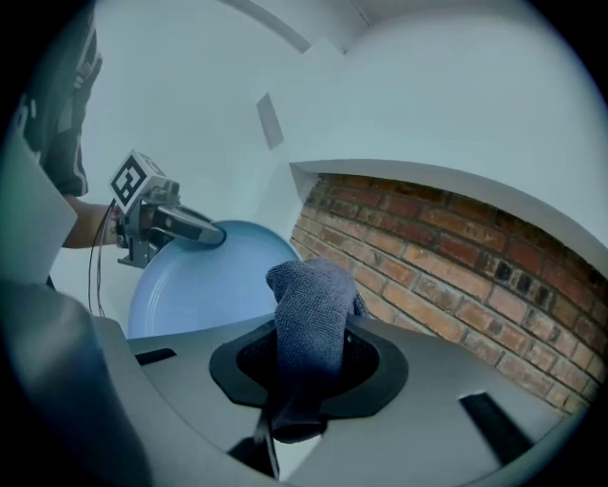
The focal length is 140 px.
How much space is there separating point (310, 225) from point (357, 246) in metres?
0.24

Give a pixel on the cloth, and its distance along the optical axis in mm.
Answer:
[309, 322], 69 mm

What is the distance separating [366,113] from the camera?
31.8 cm

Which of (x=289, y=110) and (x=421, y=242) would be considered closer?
(x=421, y=242)

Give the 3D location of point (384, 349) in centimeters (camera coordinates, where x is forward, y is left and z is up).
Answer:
(5.4, -3.8, -5.1)

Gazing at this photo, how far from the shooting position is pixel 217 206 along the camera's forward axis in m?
0.57

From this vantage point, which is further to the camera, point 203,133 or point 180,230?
point 203,133

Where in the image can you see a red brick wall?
[446,277]

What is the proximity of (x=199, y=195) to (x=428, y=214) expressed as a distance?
818 millimetres

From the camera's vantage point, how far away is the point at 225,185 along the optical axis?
0.56 m

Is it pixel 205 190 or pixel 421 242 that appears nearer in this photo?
pixel 421 242

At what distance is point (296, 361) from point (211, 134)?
0.77 m

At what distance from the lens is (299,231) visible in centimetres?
65.4

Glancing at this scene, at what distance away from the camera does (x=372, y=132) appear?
11.68 inches

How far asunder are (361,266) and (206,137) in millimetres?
788

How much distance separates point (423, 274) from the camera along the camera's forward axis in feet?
0.95

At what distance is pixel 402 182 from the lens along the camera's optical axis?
0.36 meters

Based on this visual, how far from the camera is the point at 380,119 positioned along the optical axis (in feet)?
0.93

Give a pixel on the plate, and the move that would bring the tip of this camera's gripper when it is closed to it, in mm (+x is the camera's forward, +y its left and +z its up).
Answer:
(205, 285), offset (72, 134, -9)

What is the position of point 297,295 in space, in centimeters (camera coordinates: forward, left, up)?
(7.5, 0.3, -2.8)
